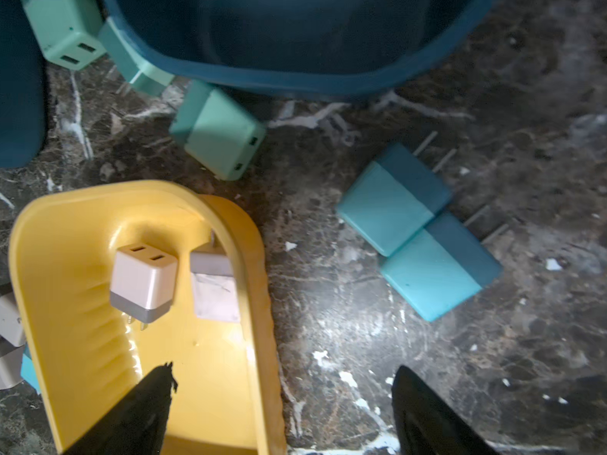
If a left-to-right scan line sweeps across the photo, does it pass the gripper after or before the beige plug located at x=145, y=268?
After

Were the beige plug dragged directly away from the gripper, would it drift left or right in this view?
Left

